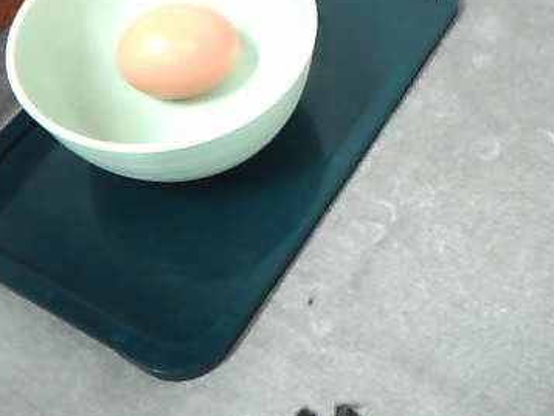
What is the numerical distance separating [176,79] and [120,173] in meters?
0.059

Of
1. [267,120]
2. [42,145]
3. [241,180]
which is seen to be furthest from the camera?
[42,145]

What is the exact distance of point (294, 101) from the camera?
1.011 ft

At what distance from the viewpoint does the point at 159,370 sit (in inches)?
11.28

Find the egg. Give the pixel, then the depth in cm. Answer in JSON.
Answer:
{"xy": [177, 50], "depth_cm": 33.9}

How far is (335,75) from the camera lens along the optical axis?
369 mm

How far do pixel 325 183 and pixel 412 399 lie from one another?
4.28 inches

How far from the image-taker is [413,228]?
0.321 m

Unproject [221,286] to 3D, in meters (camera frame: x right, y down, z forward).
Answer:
(-0.025, 0.035, 0.310)

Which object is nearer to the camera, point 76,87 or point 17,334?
point 17,334

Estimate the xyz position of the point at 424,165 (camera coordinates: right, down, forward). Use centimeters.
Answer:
(7.2, -2.1, 33.9)

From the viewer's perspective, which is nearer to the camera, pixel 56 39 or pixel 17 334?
pixel 17 334

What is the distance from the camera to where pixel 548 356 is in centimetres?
28.2

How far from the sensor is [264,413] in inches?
11.10

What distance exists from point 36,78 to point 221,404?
0.532ft

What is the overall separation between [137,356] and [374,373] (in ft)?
0.324

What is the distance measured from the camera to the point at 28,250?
0.330 metres

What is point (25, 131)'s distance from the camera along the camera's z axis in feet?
1.207
